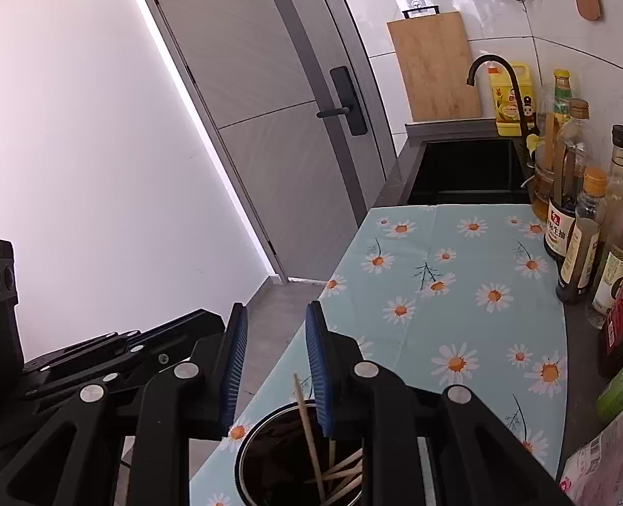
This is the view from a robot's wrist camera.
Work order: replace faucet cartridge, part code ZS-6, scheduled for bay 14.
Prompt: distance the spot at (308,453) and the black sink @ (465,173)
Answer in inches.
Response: Approximately 38.9 inches

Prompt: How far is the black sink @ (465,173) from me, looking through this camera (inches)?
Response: Approximately 37.4 inches

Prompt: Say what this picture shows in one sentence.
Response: The picture shows a black gripper above a container of wooden sticks in a kitchen with a flower-patterned counter cover, bottles, a sink and a grey door.

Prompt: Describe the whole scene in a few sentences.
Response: A black two-fingered gripper is positioned over a round container holding several thin wooden sticks, beside a counter covered with a light blue daisy-patterned cloth. Bottles line the right side of the counter, and a black sink with a black faucet sits at the far end near a wooden cutting board. A grey door with a dark handle and a plain white wall are on the left.

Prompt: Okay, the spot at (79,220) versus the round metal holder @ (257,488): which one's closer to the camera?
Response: The round metal holder @ (257,488)

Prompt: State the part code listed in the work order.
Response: The part code listed is ZS-6.

